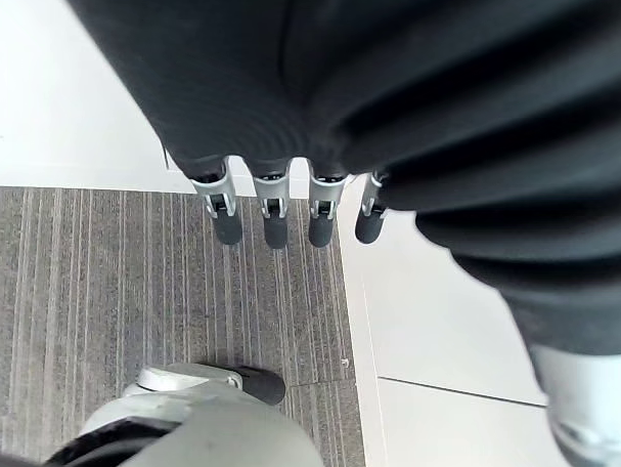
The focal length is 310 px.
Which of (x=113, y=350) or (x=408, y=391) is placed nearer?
(x=408, y=391)

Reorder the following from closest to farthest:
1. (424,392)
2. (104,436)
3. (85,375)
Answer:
1. (104,436)
2. (424,392)
3. (85,375)

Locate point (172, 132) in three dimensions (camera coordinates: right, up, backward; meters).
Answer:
(-0.035, 0.026, -0.080)

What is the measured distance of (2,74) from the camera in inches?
11.23

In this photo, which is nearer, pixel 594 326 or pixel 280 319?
pixel 594 326

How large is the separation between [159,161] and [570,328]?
1.817ft

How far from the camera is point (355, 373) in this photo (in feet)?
2.175

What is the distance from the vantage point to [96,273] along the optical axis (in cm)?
59.4

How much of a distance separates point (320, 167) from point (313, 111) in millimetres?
30

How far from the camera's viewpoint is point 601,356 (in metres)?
0.081

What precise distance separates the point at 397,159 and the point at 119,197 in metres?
0.702

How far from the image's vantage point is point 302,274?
690 mm

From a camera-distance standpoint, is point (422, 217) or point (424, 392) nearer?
point (422, 217)

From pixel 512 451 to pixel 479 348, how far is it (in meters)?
0.101

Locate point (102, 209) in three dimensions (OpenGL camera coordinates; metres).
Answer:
(-0.414, 0.048, -0.627)

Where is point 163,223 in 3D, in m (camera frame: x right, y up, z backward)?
(-0.305, 0.020, -0.647)

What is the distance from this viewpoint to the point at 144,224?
0.638 metres

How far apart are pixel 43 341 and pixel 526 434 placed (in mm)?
726

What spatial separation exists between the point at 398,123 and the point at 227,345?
63.5cm

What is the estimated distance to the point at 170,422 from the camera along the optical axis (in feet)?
0.485

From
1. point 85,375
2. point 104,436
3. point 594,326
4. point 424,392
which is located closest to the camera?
point 594,326

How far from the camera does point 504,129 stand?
0.057 meters

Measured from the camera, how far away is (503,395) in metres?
0.316
